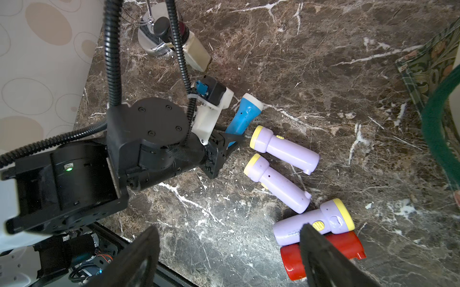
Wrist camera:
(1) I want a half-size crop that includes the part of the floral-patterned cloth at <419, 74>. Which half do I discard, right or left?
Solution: left
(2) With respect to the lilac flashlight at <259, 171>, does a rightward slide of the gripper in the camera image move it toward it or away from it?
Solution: toward it
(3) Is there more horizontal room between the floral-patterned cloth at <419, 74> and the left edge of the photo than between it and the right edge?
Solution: yes
